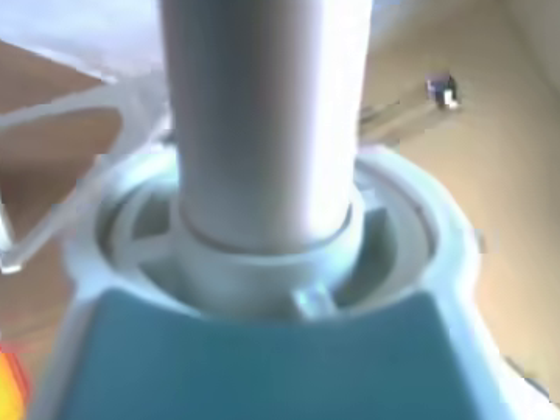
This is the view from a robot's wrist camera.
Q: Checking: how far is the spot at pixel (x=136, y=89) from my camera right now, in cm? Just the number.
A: 46.5
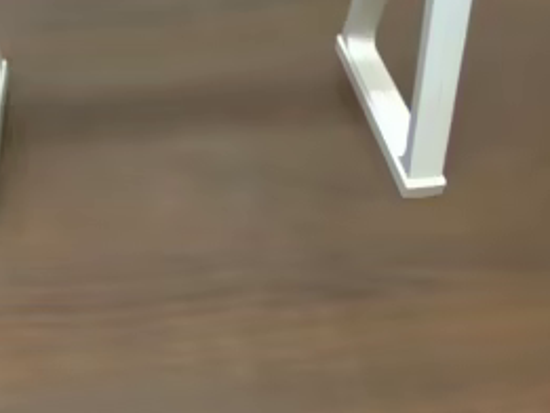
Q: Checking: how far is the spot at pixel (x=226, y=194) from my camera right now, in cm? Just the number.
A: 44.3
